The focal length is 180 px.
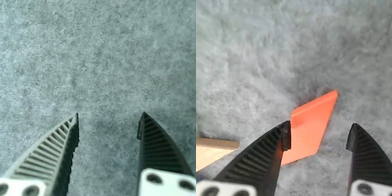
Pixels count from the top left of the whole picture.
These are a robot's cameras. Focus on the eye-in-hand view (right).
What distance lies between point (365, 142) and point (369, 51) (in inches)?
2.29

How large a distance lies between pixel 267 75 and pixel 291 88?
1.9cm

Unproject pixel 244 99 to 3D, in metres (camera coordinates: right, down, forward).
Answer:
(-0.036, 0.001, 0.137)

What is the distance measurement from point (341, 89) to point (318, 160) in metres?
0.067

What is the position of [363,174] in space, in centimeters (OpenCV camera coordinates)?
(3.1, 3.4, 8.1)

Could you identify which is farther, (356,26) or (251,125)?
(251,125)

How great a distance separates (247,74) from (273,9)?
0.147 feet

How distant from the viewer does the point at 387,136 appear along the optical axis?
14.7 centimetres

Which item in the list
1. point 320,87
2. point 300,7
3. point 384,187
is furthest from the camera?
point 320,87

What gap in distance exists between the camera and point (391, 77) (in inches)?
4.99

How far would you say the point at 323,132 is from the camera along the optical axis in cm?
14.3

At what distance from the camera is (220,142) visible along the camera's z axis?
0.152 m

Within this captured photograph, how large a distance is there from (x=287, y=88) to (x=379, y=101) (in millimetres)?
68

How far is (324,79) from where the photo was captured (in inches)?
5.04

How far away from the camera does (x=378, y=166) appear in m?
0.086

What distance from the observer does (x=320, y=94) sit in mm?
133

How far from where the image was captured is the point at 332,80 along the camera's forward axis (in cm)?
12.8

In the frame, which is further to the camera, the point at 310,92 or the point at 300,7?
the point at 310,92

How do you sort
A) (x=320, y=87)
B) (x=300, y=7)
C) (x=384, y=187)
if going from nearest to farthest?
(x=384, y=187)
(x=300, y=7)
(x=320, y=87)

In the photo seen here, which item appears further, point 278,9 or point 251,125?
point 251,125

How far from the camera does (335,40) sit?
0.117 meters

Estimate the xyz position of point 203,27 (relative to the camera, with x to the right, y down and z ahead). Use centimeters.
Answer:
(-5.6, -4.3, 11.6)
